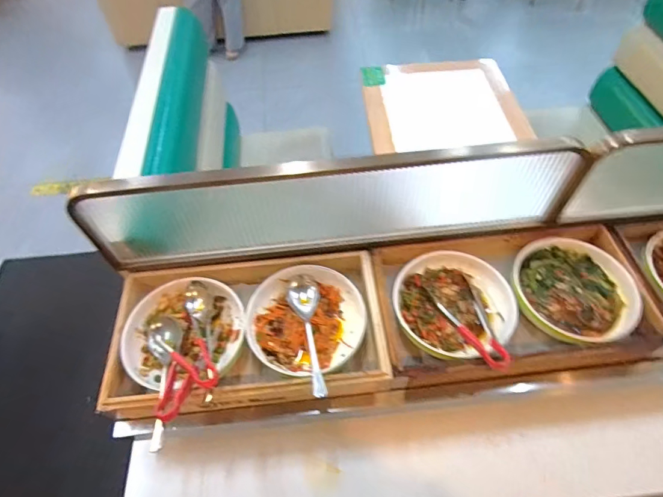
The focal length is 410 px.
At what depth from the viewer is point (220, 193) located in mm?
1027

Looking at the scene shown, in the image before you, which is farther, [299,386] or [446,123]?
[446,123]

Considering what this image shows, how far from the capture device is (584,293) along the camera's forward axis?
89.6 centimetres

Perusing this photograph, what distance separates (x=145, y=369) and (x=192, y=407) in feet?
0.444

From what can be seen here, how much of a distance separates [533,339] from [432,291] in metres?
0.226

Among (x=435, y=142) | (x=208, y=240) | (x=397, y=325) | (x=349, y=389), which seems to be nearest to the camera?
(x=349, y=389)

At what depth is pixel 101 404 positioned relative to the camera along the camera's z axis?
29.87 inches

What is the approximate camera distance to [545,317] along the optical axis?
0.866 metres

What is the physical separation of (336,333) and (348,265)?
157 mm

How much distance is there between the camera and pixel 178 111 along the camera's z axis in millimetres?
1286

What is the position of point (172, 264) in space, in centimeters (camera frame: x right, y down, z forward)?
(-37.1, 3.7, 94.8)

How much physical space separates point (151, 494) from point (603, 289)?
1.068 m

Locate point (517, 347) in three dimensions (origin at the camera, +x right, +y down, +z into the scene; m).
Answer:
(0.397, 0.211, 0.867)

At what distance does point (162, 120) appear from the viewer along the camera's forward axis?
1172 mm

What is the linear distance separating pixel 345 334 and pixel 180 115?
0.898 meters

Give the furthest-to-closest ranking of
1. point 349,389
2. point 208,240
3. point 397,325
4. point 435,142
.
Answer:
point 435,142
point 208,240
point 397,325
point 349,389

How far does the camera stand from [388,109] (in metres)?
1.709

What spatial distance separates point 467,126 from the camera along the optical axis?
5.189ft

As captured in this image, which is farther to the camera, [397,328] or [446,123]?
[446,123]

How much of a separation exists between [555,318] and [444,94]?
120.2 centimetres

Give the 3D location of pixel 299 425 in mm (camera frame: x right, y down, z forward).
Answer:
(-69, 387, 892)

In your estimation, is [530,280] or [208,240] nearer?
[530,280]

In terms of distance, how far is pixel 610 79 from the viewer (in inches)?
70.78
